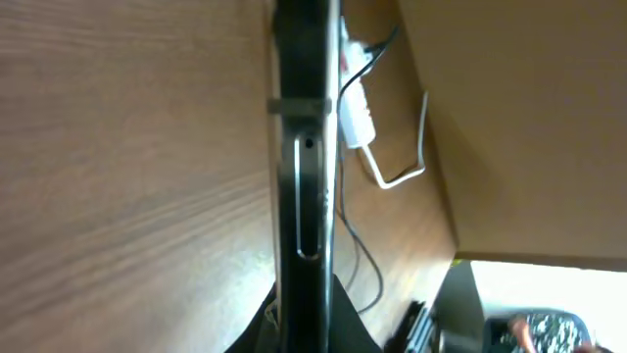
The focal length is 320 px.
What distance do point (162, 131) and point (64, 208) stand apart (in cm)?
9.5

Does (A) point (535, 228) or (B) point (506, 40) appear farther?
(A) point (535, 228)

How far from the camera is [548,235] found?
734mm

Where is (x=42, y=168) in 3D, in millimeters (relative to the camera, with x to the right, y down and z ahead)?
(-182, -6, 211)

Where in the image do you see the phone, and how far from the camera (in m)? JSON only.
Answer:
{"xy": [309, 176], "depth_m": 0.056}

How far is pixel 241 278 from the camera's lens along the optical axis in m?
0.317

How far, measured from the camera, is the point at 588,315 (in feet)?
6.451

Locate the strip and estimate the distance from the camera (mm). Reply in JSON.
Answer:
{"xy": [355, 111], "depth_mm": 490}

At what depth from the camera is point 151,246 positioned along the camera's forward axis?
256mm

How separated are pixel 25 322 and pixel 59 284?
0.024 meters

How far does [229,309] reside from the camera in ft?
0.987

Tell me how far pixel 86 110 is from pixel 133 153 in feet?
0.145

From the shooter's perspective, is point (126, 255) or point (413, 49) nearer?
point (126, 255)

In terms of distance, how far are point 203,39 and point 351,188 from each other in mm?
288

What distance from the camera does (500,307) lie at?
223.9 cm

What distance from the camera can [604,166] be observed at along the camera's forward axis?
0.635m

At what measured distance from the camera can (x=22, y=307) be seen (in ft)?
0.634

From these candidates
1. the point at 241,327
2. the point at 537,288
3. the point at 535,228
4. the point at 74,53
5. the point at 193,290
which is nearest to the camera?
the point at 74,53

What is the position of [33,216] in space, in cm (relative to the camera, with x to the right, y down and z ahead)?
(-18.1, 2.5, 20.4)
